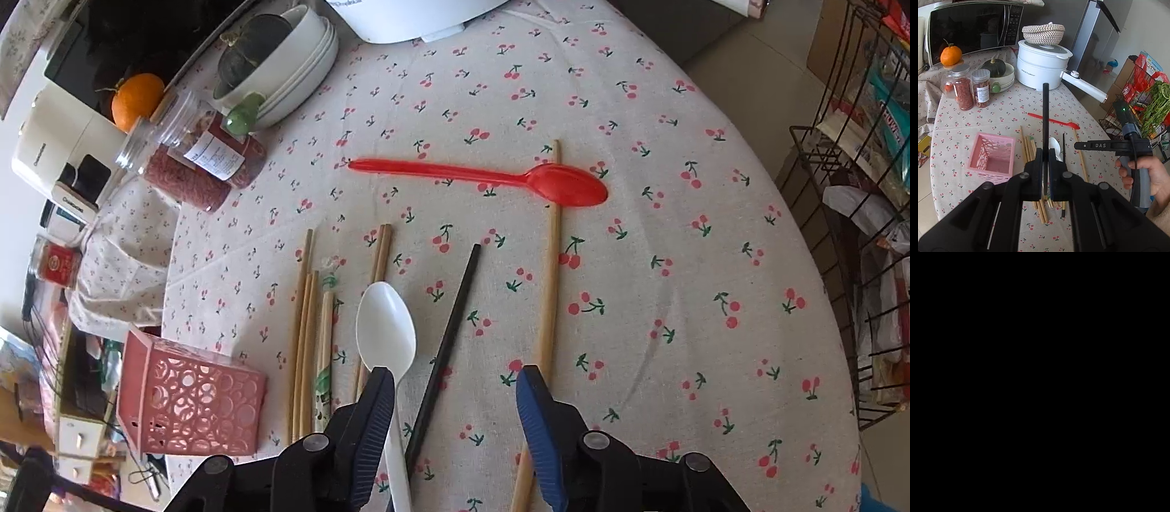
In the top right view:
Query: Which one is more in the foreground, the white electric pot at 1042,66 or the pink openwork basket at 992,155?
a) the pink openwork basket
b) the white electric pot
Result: a
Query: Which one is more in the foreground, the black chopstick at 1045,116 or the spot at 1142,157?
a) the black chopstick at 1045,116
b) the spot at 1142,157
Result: a
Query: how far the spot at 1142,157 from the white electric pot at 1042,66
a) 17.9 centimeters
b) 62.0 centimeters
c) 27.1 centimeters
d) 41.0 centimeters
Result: d
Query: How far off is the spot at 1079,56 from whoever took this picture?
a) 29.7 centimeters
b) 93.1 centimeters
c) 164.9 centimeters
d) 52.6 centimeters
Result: d
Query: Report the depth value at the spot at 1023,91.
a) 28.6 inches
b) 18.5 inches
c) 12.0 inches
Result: b
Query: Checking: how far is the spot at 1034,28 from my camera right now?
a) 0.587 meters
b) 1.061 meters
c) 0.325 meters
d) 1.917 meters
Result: c
